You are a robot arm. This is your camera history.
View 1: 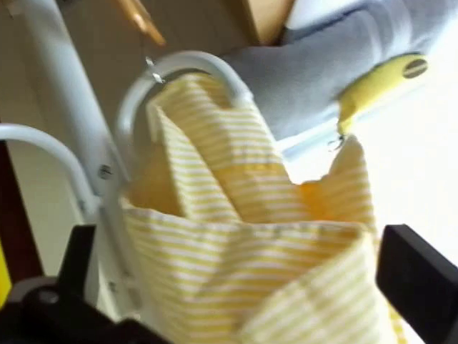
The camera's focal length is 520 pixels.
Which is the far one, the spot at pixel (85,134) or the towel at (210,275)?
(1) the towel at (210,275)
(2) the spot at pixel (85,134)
2
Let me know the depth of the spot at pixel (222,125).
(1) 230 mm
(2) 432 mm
2
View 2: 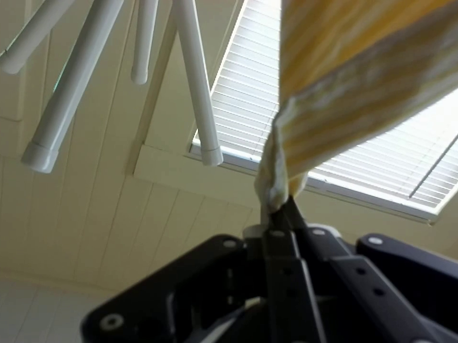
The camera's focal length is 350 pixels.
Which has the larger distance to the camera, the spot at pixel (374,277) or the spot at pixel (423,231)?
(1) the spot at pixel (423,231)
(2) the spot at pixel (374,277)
1
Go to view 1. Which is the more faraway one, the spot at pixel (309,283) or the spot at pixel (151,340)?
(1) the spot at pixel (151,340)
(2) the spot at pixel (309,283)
2
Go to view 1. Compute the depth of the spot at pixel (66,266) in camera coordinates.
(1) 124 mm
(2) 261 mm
1
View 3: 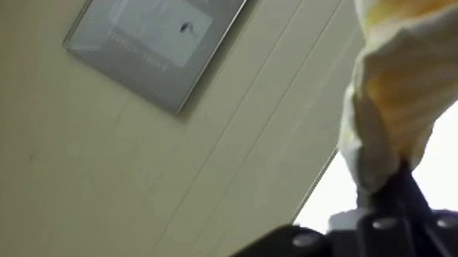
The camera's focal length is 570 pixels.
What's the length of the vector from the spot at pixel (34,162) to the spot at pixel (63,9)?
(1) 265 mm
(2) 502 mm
2
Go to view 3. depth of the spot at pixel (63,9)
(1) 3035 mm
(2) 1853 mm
2
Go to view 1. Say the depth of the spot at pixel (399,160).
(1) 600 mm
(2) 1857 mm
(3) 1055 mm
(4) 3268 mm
3
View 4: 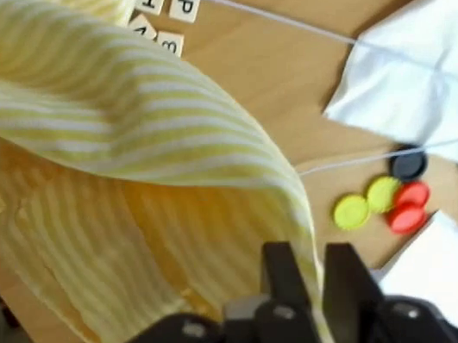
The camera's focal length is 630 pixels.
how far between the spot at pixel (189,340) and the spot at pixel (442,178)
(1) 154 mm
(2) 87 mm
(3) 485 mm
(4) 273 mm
3
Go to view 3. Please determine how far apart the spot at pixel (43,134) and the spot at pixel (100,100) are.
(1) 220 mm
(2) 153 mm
1
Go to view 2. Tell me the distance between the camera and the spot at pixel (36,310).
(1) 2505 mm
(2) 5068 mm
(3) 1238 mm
3
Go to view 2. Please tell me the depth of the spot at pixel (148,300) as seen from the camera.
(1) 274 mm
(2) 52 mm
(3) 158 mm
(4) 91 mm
4
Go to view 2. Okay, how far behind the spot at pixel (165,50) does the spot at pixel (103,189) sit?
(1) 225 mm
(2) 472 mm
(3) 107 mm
1
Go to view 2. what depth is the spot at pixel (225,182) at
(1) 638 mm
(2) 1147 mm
2
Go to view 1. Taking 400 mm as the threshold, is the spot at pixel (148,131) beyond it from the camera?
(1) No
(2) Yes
2
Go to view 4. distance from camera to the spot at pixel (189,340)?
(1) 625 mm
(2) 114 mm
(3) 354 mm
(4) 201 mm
2
